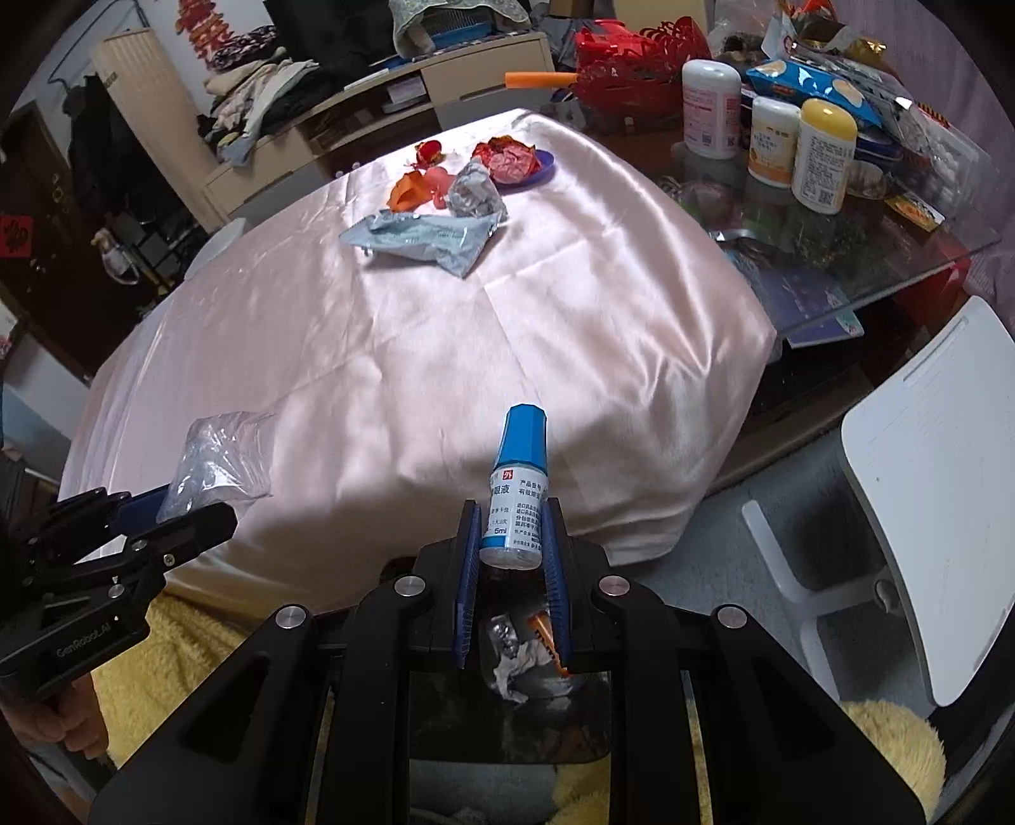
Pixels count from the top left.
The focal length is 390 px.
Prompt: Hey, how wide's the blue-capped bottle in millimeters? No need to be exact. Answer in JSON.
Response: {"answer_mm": 19}

